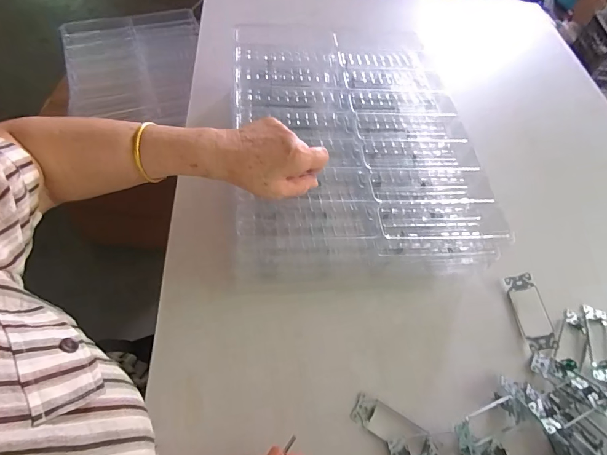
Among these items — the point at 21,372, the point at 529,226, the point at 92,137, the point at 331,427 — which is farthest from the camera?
the point at 529,226

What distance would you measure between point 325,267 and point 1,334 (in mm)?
331

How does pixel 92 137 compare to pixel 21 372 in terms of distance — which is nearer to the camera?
pixel 21 372

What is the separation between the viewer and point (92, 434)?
0.23 metres

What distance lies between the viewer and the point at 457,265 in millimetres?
495

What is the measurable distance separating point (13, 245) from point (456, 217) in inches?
19.27

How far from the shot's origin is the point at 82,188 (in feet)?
1.28

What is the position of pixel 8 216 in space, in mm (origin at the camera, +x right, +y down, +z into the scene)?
(-251, -10, 291)

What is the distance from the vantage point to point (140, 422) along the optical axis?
276mm

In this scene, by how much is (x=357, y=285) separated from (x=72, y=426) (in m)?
0.36

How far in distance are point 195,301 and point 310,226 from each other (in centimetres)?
18.7

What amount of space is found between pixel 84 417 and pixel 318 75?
0.56 meters

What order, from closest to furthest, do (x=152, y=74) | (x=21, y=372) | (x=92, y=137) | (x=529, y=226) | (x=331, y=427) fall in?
(x=21, y=372) → (x=92, y=137) → (x=331, y=427) → (x=529, y=226) → (x=152, y=74)

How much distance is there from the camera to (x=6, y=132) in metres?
0.35

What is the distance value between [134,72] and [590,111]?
3.313 ft

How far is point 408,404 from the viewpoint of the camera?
1.429 ft

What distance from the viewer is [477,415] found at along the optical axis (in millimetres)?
441

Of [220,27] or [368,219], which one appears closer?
[368,219]

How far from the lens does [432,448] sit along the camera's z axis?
40.9 cm

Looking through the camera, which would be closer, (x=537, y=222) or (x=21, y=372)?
(x=21, y=372)

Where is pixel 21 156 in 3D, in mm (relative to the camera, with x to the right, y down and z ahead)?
(-273, -69, 331)

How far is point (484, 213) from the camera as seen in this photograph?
0.48m

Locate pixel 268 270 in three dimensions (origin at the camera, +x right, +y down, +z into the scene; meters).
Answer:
(-0.046, 0.055, 0.461)
